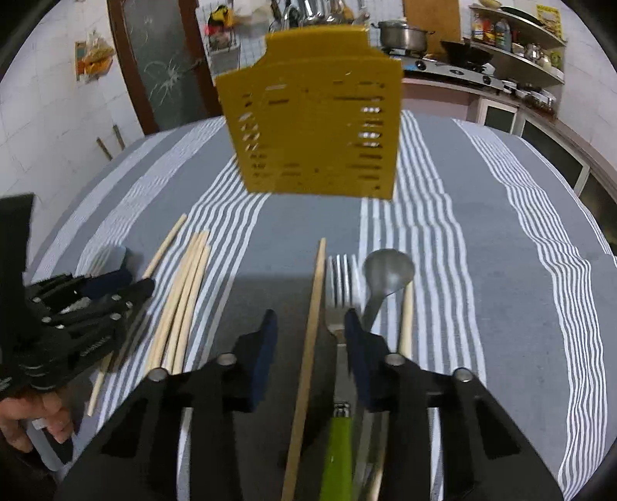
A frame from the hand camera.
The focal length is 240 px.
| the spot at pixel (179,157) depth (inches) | 13.0 |
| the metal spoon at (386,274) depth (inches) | 6.1 |
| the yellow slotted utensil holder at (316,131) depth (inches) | 6.9 |
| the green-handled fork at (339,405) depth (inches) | 4.2 |
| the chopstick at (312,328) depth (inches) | 5.4 |
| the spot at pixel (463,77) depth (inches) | 28.0 |
